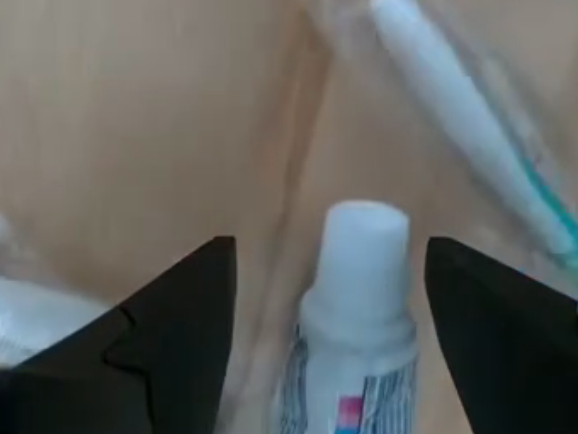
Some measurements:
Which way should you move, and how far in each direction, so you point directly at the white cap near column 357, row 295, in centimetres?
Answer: 0.4cm right and 0.2cm down
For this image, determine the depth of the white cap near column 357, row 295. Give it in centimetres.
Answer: 10.3cm
